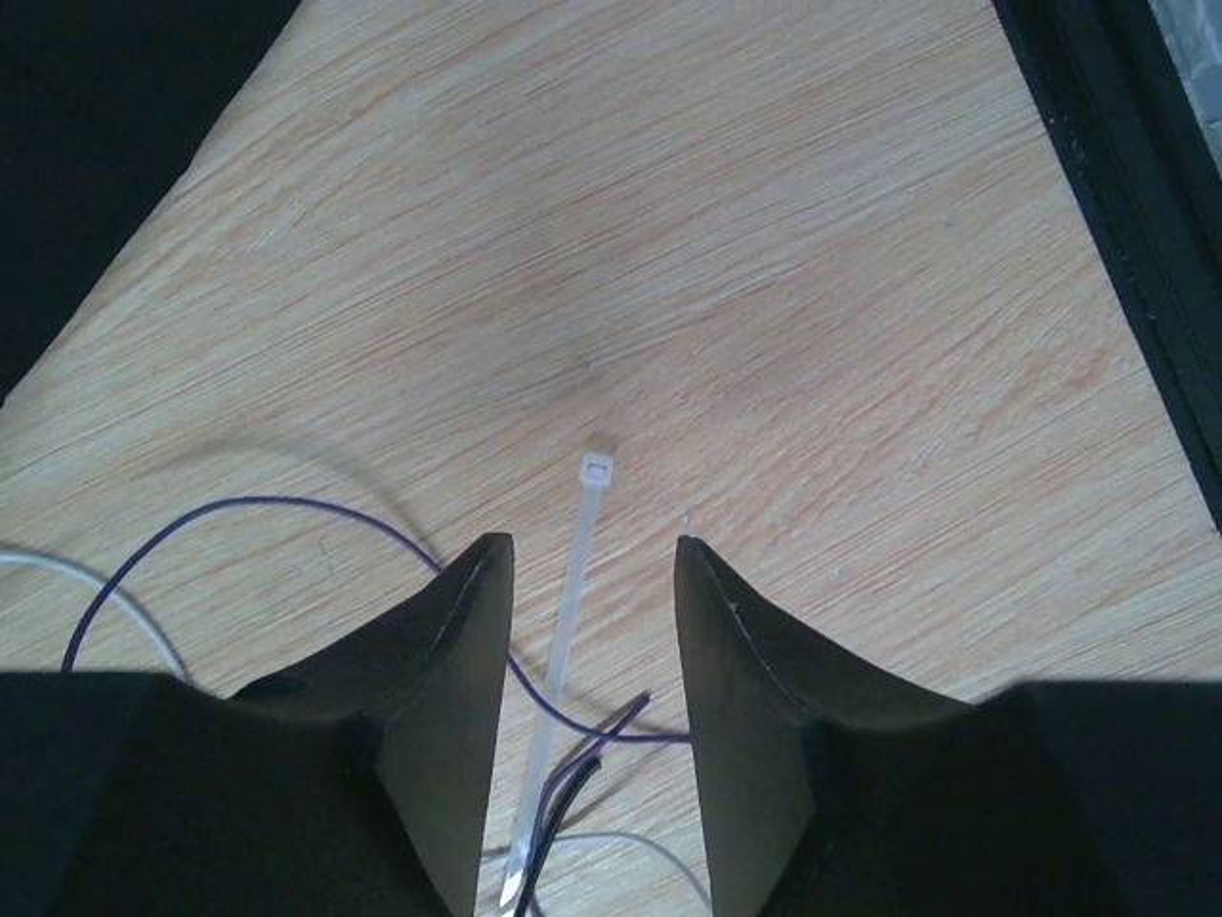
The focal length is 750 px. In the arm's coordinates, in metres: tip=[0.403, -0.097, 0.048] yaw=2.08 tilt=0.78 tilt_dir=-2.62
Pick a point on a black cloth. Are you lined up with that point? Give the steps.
Black cloth: pixel (117, 86)
Where the gripper would land if lowered straight down: (594, 523)
Error right in the image ~ -0.100 m
Error up in the image ~ 0.097 m
Image right, in the arm's axes = (cos(yaw), sin(yaw)) = (cos(2.08), sin(2.08)) = (-0.487, 0.873)
Image up, in the arm's axes = (-sin(yaw), cos(yaw)) = (-0.873, -0.487)
Move = error right * image right + error up * image up = -0.100 * (-0.487, 0.873) + 0.097 * (-0.873, -0.487) = (-0.036, -0.135) m
Goal = tip + move = (0.403, -0.097) + (-0.036, -0.135) = (0.367, -0.232) m
Distance to move = sqrt((-0.036)**2 + (-0.135)**2) = 0.140 m
Lined up (within 0.02 m)? 0.140 >= 0.02, so no
